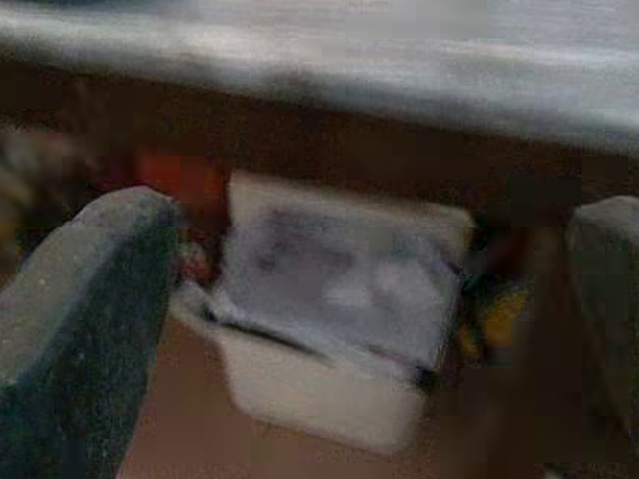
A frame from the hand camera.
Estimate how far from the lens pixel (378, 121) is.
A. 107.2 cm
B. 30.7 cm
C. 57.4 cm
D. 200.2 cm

B.

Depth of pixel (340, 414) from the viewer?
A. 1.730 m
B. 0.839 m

B.

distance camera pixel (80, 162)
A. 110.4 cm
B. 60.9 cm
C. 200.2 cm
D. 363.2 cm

A.

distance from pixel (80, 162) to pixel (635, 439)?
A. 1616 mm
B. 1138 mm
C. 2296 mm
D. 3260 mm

B.

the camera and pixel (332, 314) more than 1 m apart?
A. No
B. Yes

A.

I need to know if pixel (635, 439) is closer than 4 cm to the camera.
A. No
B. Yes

A.

